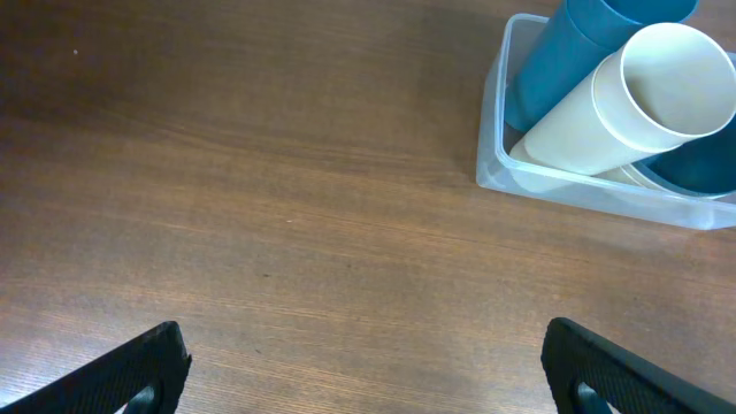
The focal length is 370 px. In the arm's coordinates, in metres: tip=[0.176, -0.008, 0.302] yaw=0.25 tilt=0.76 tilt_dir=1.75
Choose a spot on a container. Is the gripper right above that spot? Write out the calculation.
Container: at (583, 191)
Going straight down, the gripper lands at: (347, 328)
Error right in the picture: about 0.243 m
Error up in the picture: about 0.138 m
Picture right, in the arm's axes = (cos(yaw), sin(yaw)) = (cos(0.25), sin(0.25)) = (0.969, 0.247)
Picture up, in the arm's axes = (-sin(yaw), cos(yaw)) = (-0.247, 0.969)
Move = error right * picture right + error up * picture up = 0.243 * (0.969, 0.247) + 0.138 * (-0.247, 0.969) = (0.201, 0.194) m
New position = tip + move = (0.176, -0.008) + (0.201, 0.194) = (0.377, 0.186) m
Length of the move = sqrt(0.201^2 + 0.194^2) = 0.279 m
Lined up (within 0.02 m)? 0.279 >= 0.02, so no
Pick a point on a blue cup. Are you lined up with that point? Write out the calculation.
Blue cup: at (591, 27)
Going straight down, the gripper lands at: (347, 328)
Error right in the picture: about 0.190 m
Error up in the picture: about 0.235 m
Picture right, in the arm's axes = (cos(yaw), sin(yaw)) = (cos(0.25), sin(0.25)) = (0.969, 0.247)
Picture up, in the arm's axes = (-sin(yaw), cos(yaw)) = (-0.247, 0.969)
Move = error right * picture right + error up * picture up = 0.190 * (0.969, 0.247) + 0.235 * (-0.247, 0.969) = (0.126, 0.275) m
New position = tip + move = (0.176, -0.008) + (0.126, 0.275) = (0.302, 0.267) m
Length of the move = sqrt(0.126^2 + 0.275^2) = 0.302 m
Lined up (within 0.02 m)? 0.302 >= 0.02, so no
